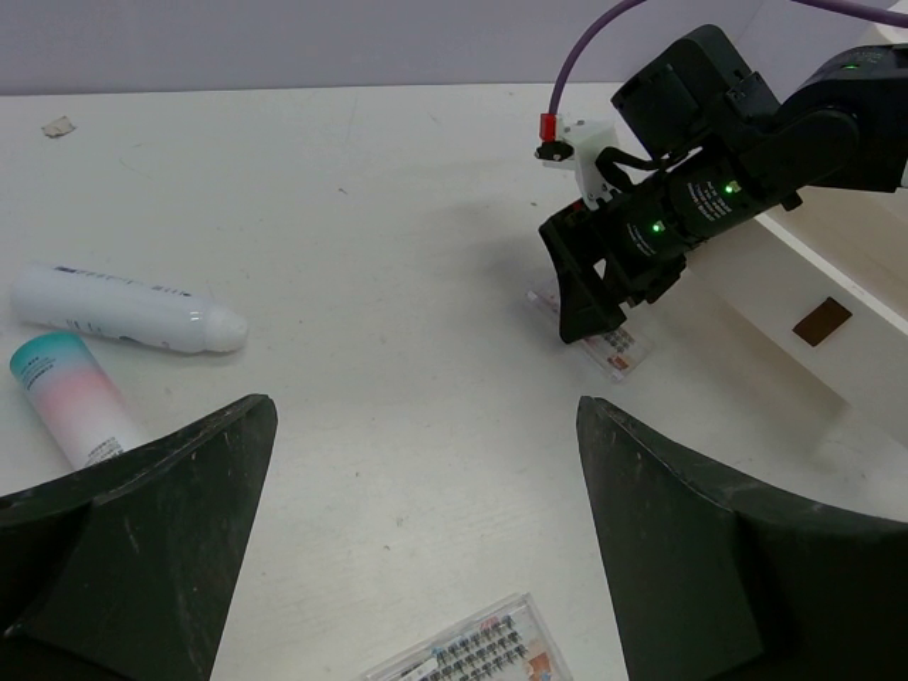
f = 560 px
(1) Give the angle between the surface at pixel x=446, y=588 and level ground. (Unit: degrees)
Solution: 0°
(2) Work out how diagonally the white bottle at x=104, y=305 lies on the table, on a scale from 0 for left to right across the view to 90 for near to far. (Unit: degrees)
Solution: 5°
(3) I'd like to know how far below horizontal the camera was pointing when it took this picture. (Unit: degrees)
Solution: 53°
